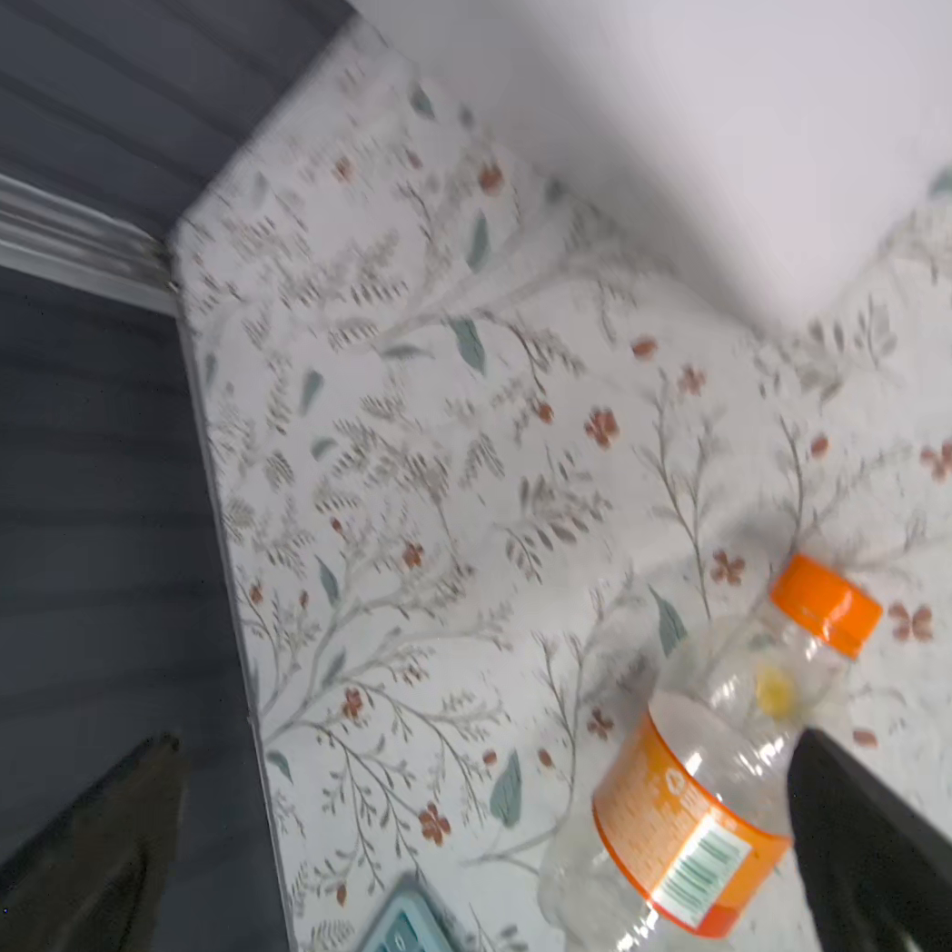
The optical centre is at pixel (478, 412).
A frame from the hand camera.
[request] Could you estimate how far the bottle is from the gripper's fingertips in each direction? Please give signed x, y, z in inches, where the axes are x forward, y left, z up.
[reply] (4.0, -2.3, -3.2)
